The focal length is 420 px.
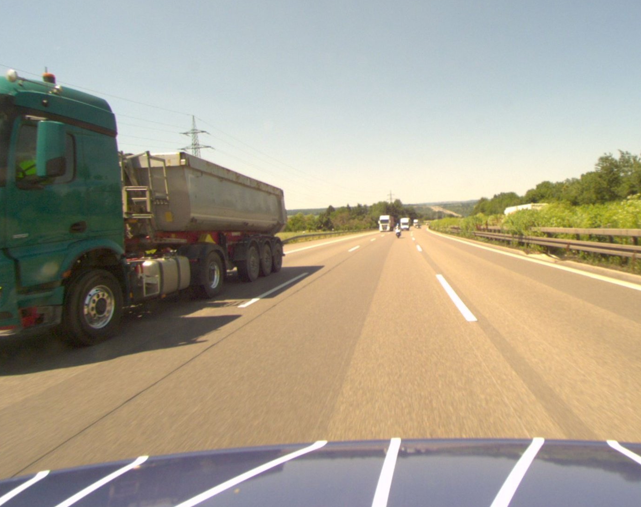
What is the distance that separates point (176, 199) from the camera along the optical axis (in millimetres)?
9439

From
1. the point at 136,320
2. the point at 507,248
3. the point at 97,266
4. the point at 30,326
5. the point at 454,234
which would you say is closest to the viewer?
the point at 30,326

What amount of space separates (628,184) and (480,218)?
122ft

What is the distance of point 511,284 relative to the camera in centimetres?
1020

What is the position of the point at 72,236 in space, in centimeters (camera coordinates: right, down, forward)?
(-320, -26, 634)

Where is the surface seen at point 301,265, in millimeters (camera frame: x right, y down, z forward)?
(-603, 490, 18581)

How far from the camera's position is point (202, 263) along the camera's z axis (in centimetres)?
985

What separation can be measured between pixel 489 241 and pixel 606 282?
19.7m

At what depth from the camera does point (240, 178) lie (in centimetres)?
1218

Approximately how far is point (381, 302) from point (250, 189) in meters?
5.84

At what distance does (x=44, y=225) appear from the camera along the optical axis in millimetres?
5937

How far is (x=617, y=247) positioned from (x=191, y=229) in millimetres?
12261

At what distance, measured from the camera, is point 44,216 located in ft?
19.5

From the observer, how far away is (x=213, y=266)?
10259mm

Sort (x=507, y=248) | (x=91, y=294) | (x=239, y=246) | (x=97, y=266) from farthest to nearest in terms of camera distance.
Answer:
(x=507, y=248) > (x=239, y=246) > (x=97, y=266) > (x=91, y=294)

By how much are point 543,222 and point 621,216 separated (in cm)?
561

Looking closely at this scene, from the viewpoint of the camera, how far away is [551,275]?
37.0 feet

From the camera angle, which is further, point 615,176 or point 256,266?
point 615,176

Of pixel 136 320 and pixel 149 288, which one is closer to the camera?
pixel 149 288

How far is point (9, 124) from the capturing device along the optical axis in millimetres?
5673

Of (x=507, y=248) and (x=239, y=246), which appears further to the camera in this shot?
(x=507, y=248)

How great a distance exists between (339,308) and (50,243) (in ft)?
15.7

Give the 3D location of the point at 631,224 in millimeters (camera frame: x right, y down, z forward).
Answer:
(8820, -782, 10552)
